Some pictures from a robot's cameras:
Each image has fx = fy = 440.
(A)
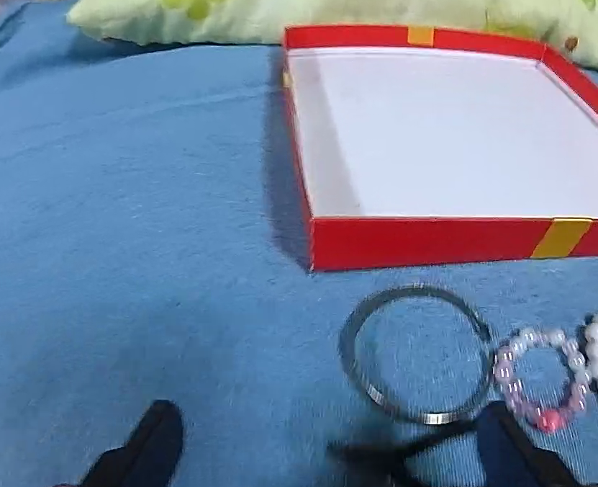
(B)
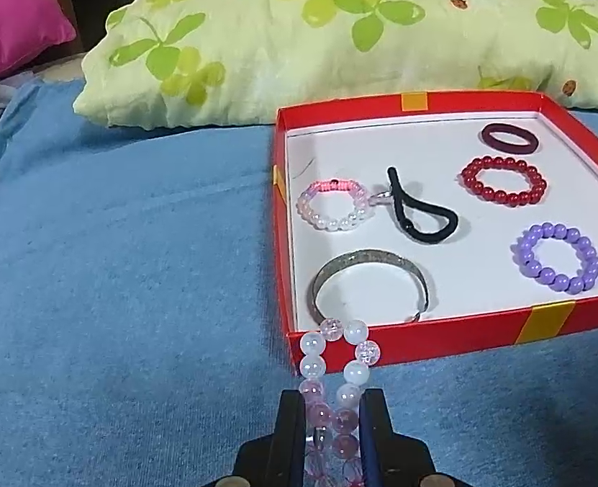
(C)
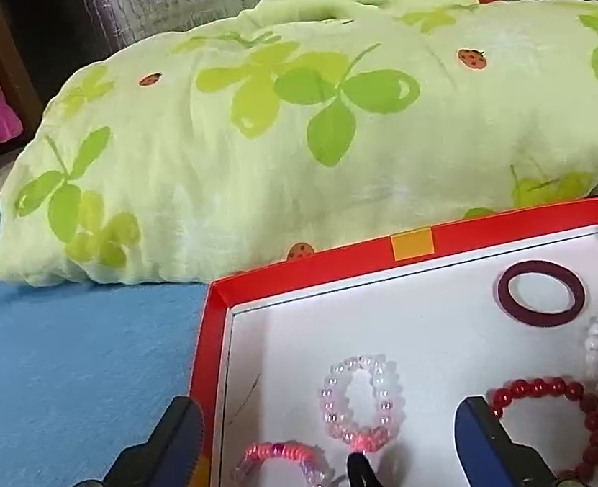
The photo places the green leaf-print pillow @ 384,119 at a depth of 10.1in.
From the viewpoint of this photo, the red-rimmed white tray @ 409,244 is 10.2in away.
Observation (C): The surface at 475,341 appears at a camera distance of 8.4in.
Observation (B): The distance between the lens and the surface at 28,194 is 16.4in.
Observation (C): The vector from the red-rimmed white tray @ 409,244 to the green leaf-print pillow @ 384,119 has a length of 3.1in.
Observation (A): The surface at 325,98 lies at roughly 12.3in from the camera.
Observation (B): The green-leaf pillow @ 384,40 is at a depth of 15.5in.
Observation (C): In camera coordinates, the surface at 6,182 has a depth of 13.6in.
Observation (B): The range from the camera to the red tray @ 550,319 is 7.4in.
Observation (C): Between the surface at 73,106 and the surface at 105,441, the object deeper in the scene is the surface at 73,106.
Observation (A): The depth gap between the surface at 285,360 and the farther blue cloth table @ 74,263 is 1.5in.
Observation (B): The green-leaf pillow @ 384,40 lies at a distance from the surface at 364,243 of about 9.3in.
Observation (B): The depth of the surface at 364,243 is 10.6in.
